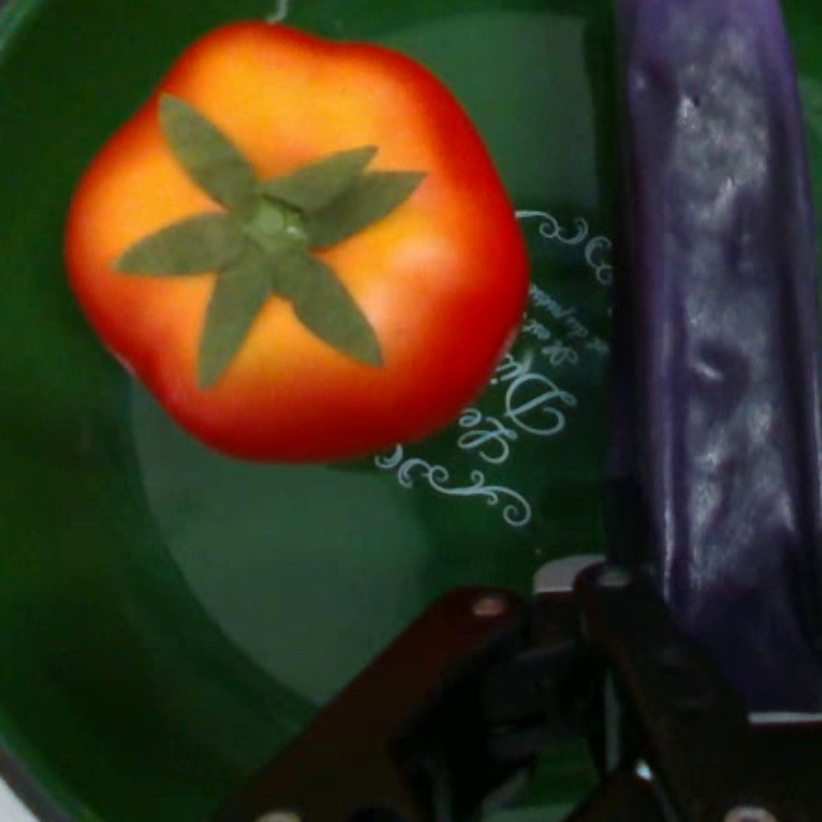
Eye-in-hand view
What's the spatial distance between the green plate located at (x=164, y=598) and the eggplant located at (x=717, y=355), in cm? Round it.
roughly 11cm
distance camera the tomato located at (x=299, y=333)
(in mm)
About 169mm.
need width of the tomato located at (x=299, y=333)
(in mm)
68mm, roughly.
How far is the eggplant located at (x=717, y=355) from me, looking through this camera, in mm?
Depth: 175mm.
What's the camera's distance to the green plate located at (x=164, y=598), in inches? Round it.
8in, roughly.
